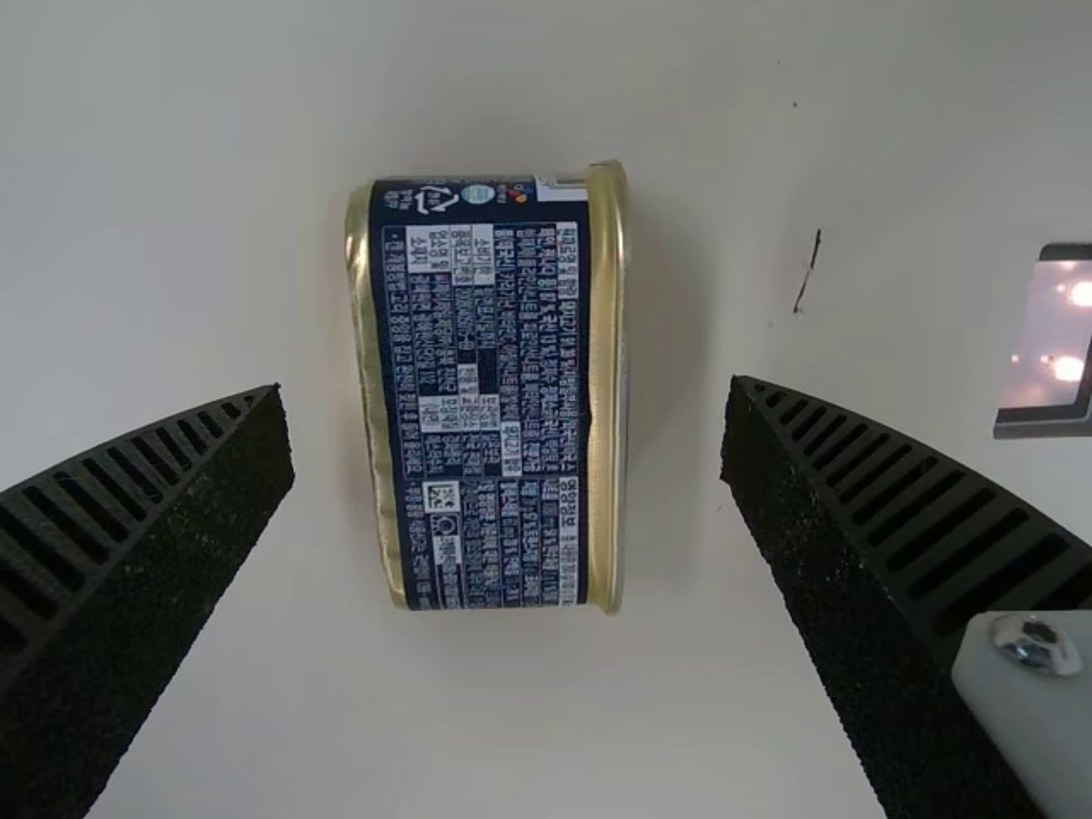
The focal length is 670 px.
Determine the length of the can at (487, 280).
Options: 54mm | 89mm
Answer: 89mm
How wide is the can at (487, 280), so I know how far to open the claw?
Options: 100mm | 142mm | 50mm | 71mm
Answer: 50mm
